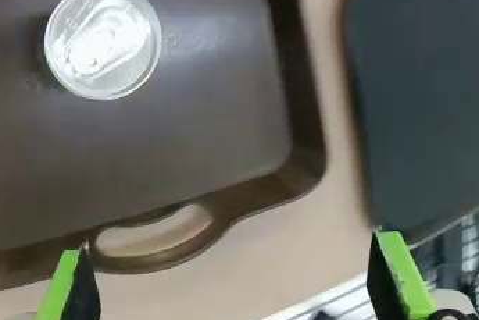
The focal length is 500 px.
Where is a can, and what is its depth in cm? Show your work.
Position in the image: (103, 41)
Edges: (62, 0), (143, 82)
Size in pixels = sqrt((143 - 62)^2 + (82 - 0)^2) = 115 px
True size: about 5.2 cm
Distance = focal length * true size / size in pixels = 500 * 5.2 / 115 = 22.6 cm
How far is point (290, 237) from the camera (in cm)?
40.6
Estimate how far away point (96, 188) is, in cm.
34.6
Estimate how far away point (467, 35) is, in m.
0.469
